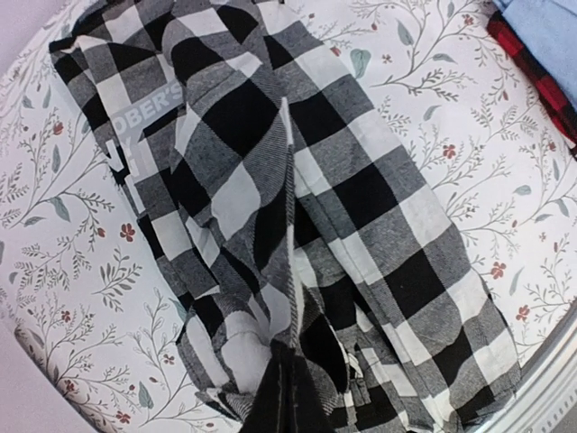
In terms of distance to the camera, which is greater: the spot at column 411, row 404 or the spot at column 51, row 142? spot at column 51, row 142
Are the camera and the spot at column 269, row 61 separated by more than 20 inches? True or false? False.
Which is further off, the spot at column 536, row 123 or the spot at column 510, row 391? spot at column 536, row 123
